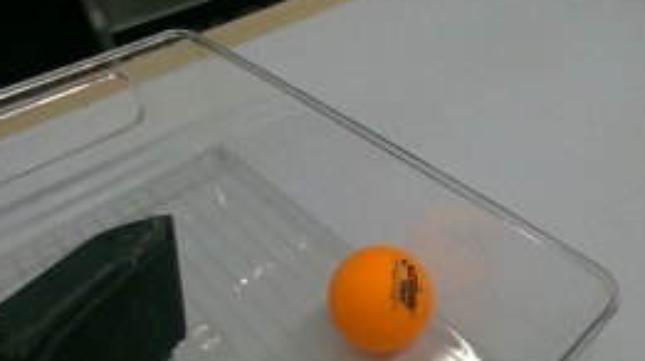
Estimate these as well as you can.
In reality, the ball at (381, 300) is 4.0 centimeters wide.
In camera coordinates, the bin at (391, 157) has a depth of 19.8 centimeters.
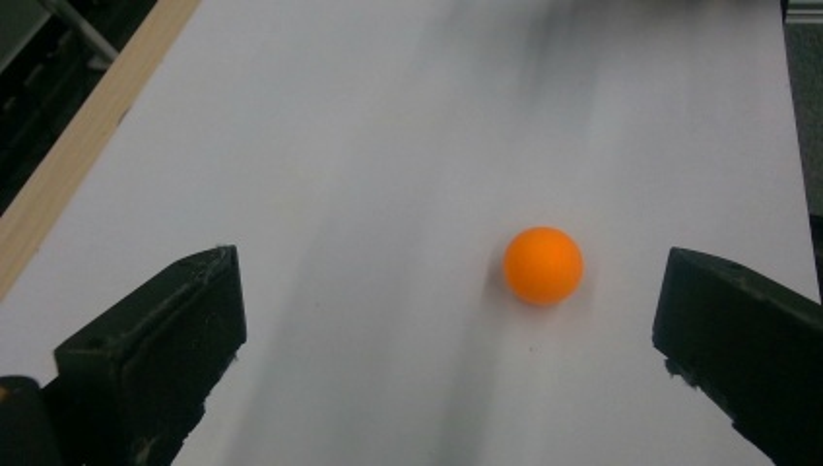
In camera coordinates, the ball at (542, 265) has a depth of 20.6 centimeters.
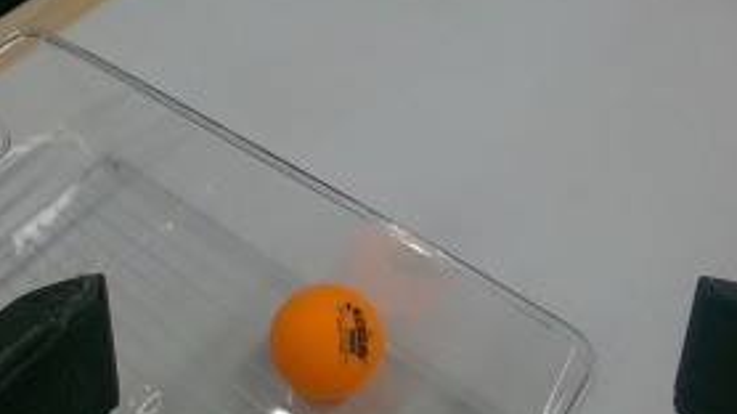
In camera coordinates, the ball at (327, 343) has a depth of 19.0 centimeters.
